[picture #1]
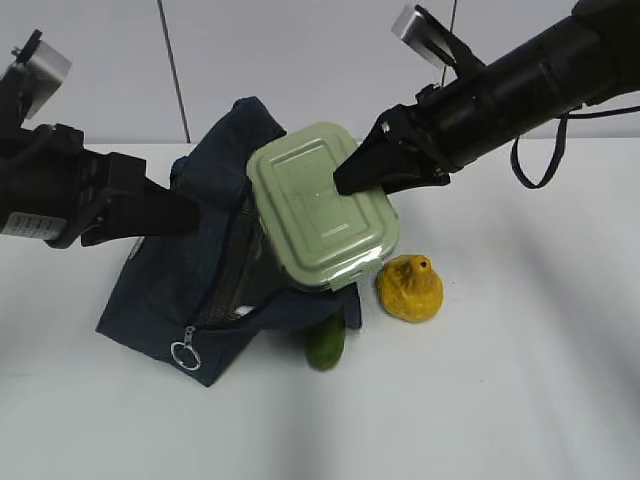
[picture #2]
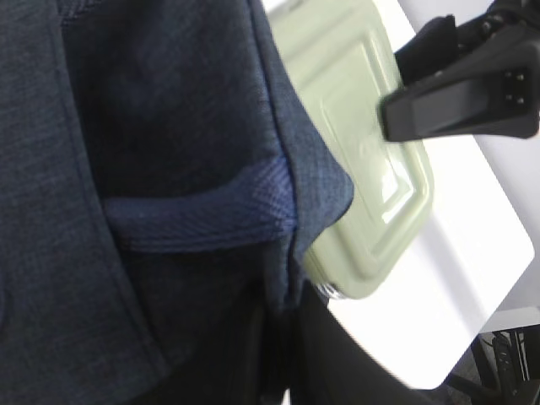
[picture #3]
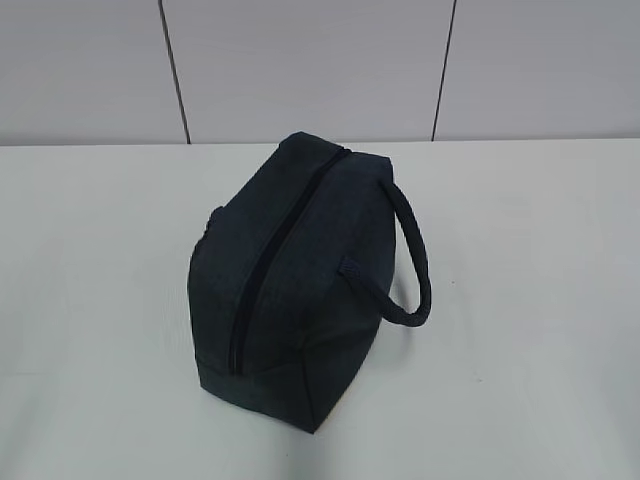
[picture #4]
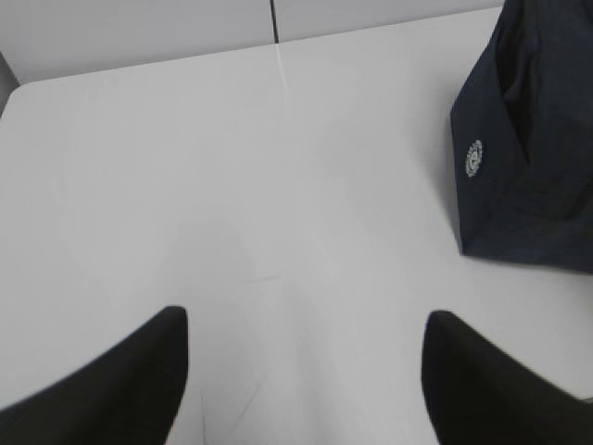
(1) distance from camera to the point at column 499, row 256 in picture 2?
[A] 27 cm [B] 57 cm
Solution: [B] 57 cm
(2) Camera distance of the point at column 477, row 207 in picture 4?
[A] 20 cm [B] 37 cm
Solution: [B] 37 cm
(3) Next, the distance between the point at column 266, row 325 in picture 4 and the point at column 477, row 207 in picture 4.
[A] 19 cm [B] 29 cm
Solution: [A] 19 cm
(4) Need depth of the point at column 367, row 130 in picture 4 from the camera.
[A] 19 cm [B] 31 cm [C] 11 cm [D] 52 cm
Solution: [D] 52 cm
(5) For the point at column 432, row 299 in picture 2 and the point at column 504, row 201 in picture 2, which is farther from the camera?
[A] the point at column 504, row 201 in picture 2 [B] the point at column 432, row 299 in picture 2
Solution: [A] the point at column 504, row 201 in picture 2
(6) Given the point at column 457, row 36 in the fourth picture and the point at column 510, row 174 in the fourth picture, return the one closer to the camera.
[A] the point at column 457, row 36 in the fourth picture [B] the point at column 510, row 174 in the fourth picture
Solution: [B] the point at column 510, row 174 in the fourth picture
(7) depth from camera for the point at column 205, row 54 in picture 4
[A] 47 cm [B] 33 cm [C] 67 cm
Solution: [C] 67 cm
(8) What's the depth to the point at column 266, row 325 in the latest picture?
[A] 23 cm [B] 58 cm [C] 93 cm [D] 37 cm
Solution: [D] 37 cm
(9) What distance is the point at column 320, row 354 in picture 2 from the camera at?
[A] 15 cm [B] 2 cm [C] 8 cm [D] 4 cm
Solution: [C] 8 cm
